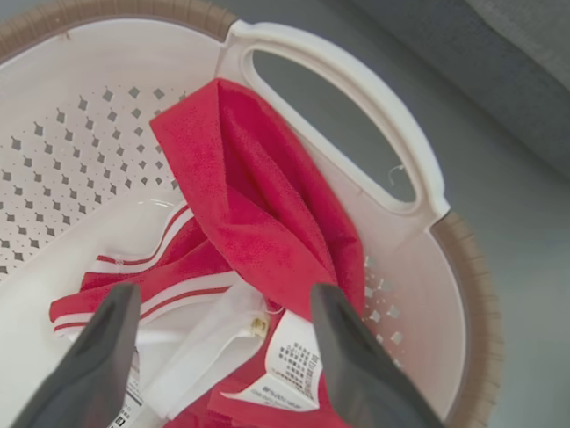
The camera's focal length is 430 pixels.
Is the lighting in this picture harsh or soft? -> The lighting is soft and fairly even, with no harsh shadows.
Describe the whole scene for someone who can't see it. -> A white plastic basket with holes in its side, a brownish rim and a cut-out handle is seen from above on a grey surface. Inside are red fabric items, some with white trim, along with white material and printed tags. Two dark gripper fingers reach in from the bottom of the view.
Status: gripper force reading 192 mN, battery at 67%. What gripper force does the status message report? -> 192 mN
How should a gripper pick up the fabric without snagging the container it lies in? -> Pinch a raised fold of the cloth and lift it straight up, keeping clear of the container's sides and handle.
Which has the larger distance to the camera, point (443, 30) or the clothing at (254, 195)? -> point (443, 30)
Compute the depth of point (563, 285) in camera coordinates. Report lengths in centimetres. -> 35.4
